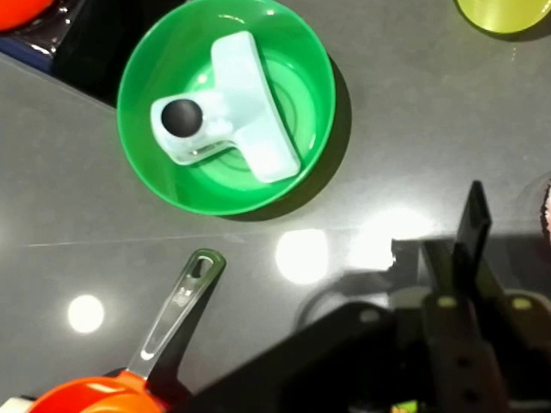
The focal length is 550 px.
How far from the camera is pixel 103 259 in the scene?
370mm

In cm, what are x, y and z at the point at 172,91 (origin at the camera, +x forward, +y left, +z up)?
(34.8, 6.1, 6.9)

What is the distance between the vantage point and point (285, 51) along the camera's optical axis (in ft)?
1.098

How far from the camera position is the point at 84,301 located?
371mm

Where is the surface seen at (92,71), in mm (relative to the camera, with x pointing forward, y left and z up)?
(326, 99, 74)

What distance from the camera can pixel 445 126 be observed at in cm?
31.3

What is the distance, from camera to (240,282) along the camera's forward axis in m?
0.342

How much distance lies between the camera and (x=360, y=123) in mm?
329

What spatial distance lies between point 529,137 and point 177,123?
19.5 cm

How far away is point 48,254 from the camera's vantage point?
38.3 centimetres

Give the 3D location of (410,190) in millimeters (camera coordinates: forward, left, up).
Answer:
(316, -79, 10)

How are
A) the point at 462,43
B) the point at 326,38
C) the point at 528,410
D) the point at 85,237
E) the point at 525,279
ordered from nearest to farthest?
the point at 528,410
the point at 525,279
the point at 462,43
the point at 326,38
the point at 85,237

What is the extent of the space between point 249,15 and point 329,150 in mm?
88

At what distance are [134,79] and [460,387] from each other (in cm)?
28.3

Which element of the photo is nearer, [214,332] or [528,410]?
[528,410]

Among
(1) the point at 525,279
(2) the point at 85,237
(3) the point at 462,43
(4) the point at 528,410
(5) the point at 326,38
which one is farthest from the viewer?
(2) the point at 85,237

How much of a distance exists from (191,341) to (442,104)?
208 mm

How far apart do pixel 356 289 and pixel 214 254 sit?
8.9cm

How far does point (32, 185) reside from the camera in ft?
1.285

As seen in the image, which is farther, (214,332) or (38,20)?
(214,332)

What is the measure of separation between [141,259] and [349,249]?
5.22 inches

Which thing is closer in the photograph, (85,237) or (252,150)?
(252,150)

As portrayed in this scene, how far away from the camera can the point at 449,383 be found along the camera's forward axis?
8.8cm
